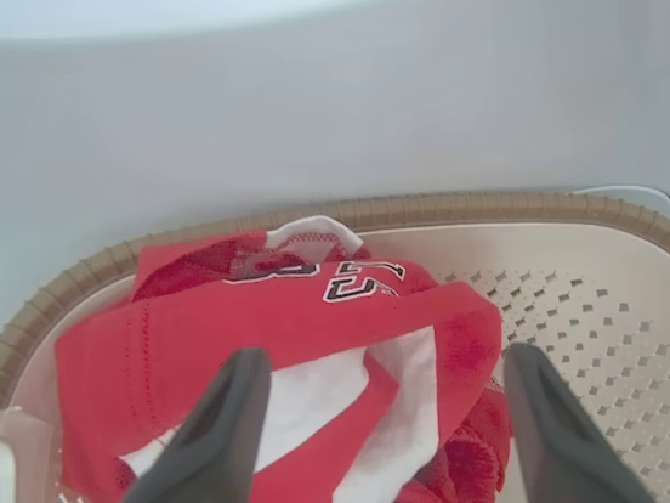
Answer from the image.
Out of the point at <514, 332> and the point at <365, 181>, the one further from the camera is the point at <514, 332>.
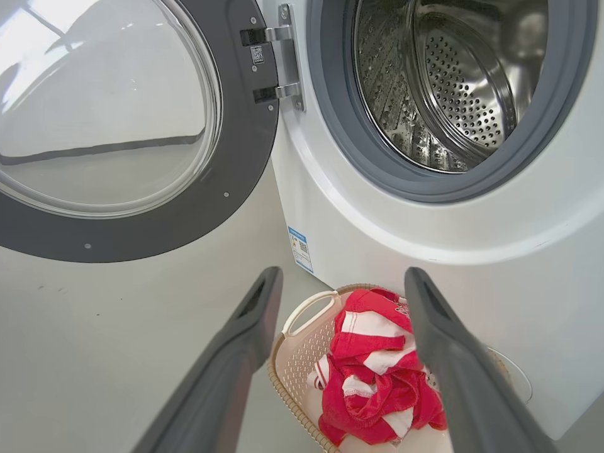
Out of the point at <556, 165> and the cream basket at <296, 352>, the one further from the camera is the cream basket at <296, 352>.
